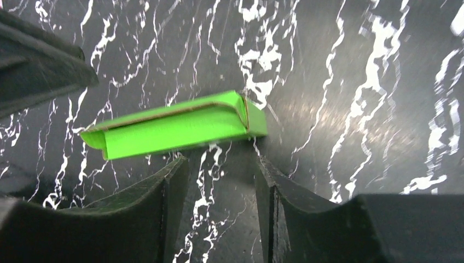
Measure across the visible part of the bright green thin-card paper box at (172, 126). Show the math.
Physical size ≈ 3.3 cm
Edges: (169, 107), (176, 150)
Size in the image = √((176 − 169)² + (150 − 107)²) = 44 px
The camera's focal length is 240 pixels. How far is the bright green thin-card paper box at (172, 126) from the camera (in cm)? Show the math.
Depth = focal length × physical size / size in the image = 240 × 3.3 / 44 = 18.0 cm
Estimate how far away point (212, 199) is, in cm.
25.2
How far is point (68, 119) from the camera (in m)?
0.32
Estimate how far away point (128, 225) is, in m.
0.06
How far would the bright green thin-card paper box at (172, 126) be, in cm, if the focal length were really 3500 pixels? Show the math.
Depth = focal length × physical size / size in the image = 3500 × 3.3 / 44 = 262.5 cm
